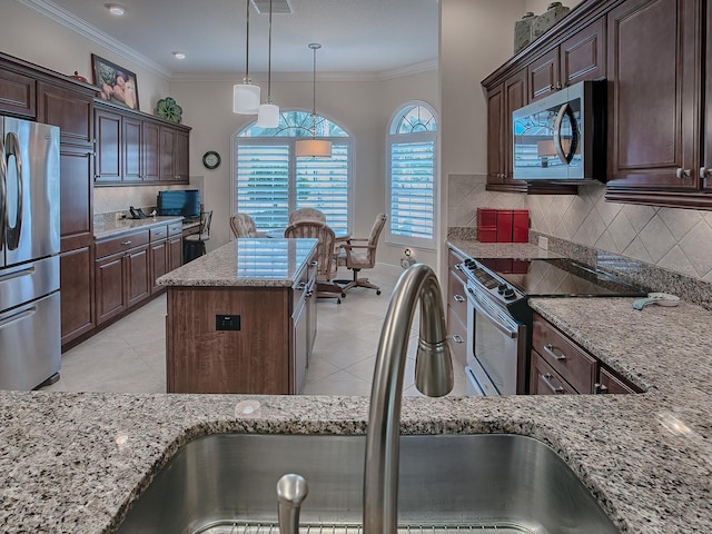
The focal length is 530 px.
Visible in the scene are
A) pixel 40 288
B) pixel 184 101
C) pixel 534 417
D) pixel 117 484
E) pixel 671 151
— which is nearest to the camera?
pixel 117 484

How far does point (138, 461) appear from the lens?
844mm

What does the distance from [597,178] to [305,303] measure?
182 centimetres

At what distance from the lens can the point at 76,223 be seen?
165 inches

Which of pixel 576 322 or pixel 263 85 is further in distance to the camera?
pixel 263 85

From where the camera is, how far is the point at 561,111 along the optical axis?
258 centimetres

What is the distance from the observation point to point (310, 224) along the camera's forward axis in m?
5.59

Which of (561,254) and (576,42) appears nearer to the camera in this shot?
(576,42)

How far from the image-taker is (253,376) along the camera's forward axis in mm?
2686

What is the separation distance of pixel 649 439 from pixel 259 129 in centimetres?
763

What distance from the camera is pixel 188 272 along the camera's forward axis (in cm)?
279

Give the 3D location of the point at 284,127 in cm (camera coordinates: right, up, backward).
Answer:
(-106, 207, -792)

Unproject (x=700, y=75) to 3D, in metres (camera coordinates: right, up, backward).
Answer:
(1.11, 0.62, -1.72)

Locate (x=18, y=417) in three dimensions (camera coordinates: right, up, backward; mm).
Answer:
(-644, -288, -1021)

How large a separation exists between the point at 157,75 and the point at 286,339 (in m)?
5.96

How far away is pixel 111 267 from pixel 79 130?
131 cm

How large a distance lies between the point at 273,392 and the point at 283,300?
1.55 ft

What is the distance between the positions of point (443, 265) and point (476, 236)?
1.22 feet

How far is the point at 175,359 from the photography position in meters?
2.67

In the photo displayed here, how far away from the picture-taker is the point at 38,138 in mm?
3256

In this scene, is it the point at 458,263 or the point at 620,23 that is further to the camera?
the point at 458,263

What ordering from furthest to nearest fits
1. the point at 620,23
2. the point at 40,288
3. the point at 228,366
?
1. the point at 40,288
2. the point at 228,366
3. the point at 620,23

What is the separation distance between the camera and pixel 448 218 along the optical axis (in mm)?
4469
